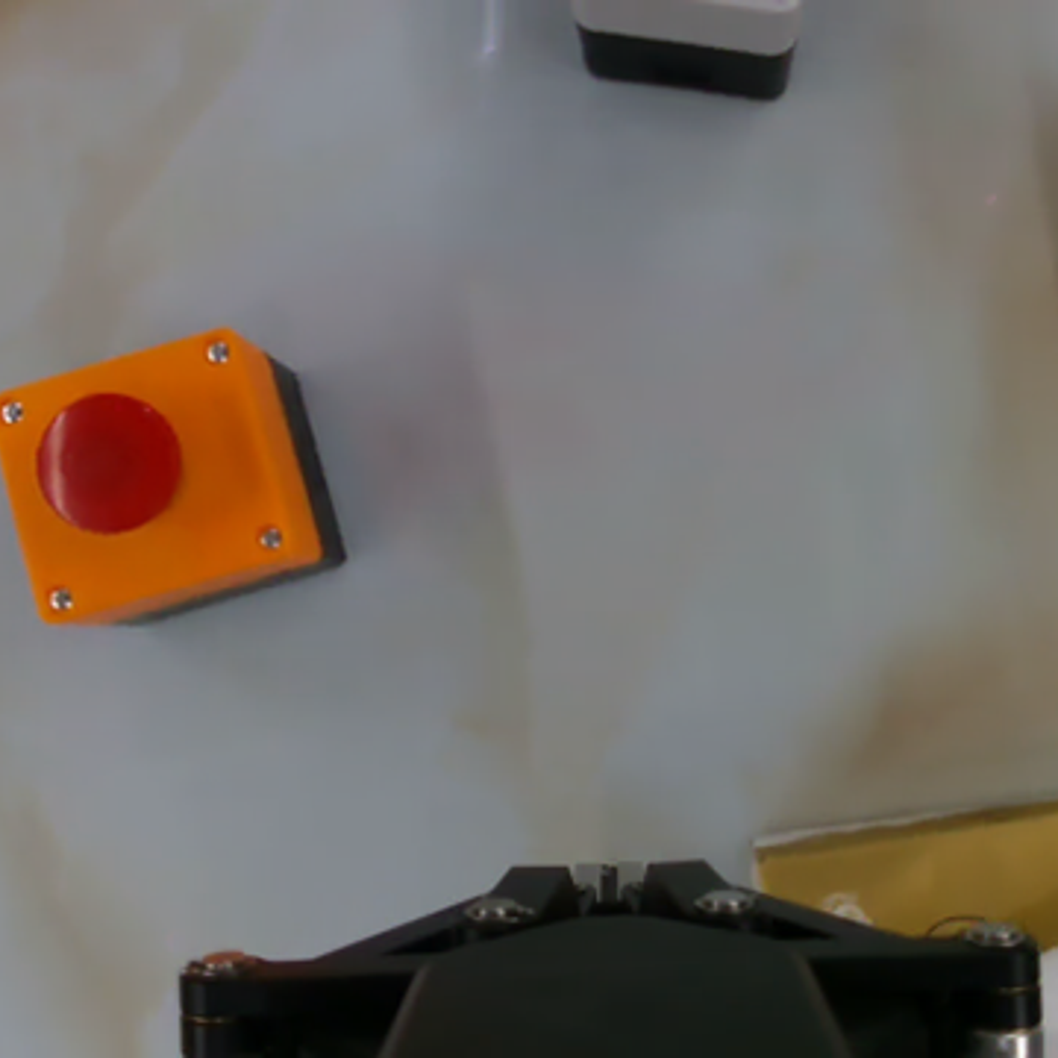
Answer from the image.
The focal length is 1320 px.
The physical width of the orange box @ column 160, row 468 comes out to 9.4 cm.
